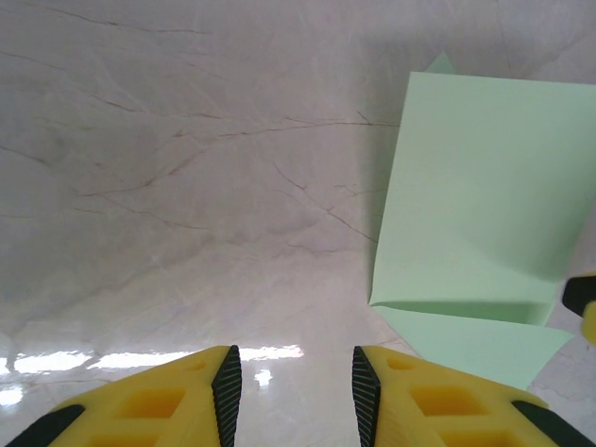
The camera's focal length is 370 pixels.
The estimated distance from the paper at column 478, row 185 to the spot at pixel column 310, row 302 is 87mm.
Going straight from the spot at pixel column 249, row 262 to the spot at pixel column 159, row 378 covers 69mm.
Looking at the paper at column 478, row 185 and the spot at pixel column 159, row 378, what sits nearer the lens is the spot at pixel column 159, row 378.
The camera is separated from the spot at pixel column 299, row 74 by 136mm.
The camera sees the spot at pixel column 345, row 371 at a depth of 167mm.
